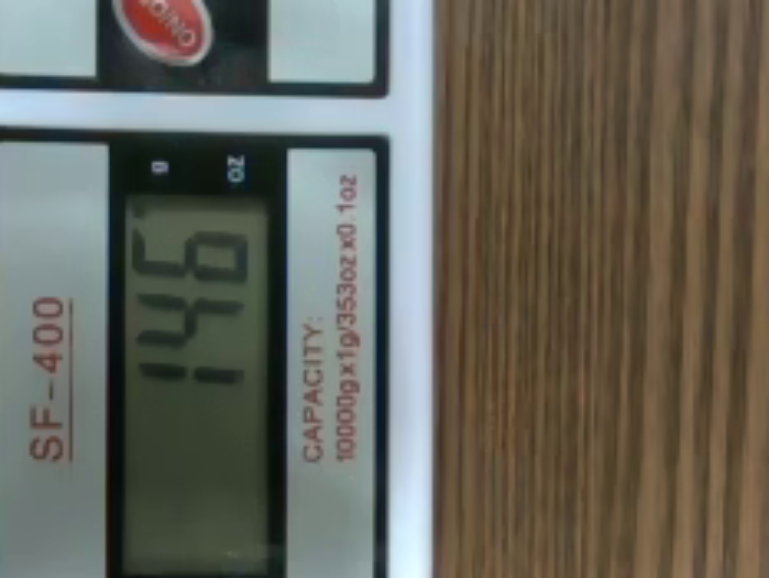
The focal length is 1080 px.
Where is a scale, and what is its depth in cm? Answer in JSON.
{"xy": [1, 421], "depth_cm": 14.6}
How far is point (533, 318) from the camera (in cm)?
16.5
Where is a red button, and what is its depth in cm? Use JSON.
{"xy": [163, 18], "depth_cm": 14.7}
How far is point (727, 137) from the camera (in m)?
0.164
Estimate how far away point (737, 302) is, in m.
0.164
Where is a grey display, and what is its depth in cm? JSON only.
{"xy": [193, 249], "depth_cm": 14.7}
